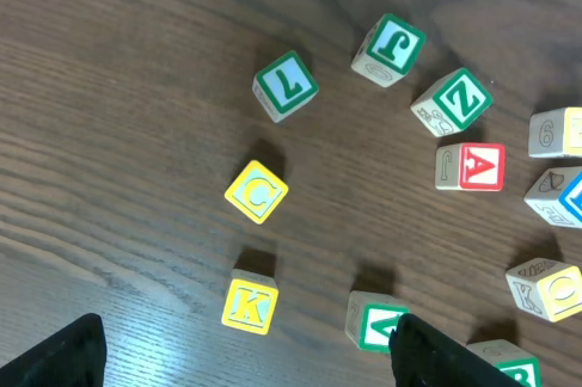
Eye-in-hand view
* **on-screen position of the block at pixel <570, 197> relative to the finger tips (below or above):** above
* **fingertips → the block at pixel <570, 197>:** 26 cm
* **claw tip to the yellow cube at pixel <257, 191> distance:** 15 cm
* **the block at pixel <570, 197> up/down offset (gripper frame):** down by 4 cm
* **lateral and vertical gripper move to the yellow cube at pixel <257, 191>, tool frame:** right by 1 cm; down by 3 cm
